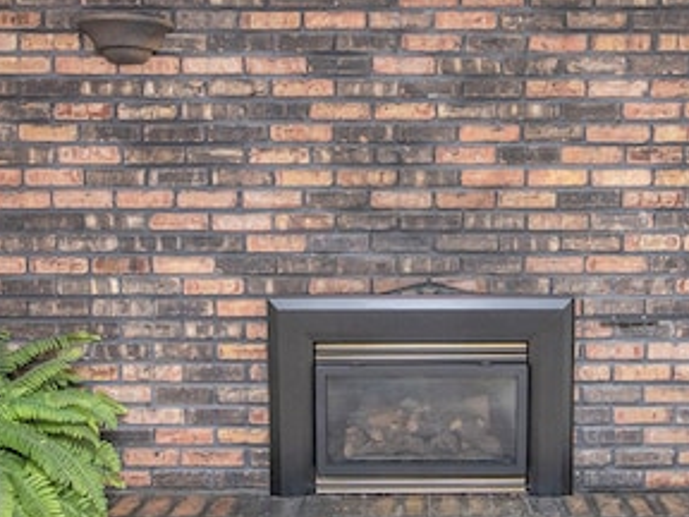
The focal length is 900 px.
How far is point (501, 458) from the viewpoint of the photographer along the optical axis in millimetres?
3124

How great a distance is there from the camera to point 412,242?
3128 mm

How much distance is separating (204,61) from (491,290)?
127 centimetres

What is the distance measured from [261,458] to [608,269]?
4.58 feet

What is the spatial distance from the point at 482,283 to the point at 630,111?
79 centimetres

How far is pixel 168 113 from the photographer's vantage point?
10.4ft

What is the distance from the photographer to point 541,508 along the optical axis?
9.73 ft

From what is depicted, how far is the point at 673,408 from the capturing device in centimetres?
308

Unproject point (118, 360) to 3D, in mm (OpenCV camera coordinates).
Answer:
(-786, 358, 3231)

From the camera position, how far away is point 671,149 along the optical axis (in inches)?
119

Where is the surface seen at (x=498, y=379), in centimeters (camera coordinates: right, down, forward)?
(55, 43, 312)

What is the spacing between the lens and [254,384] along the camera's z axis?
3207mm

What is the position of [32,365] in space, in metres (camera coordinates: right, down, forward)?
(-1.08, 0.37, 3.24)

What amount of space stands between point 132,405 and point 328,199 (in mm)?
1005

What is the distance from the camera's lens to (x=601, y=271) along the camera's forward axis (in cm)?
307

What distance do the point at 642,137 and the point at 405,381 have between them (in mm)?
1186

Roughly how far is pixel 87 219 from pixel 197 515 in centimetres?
108

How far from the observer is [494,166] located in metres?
3.08
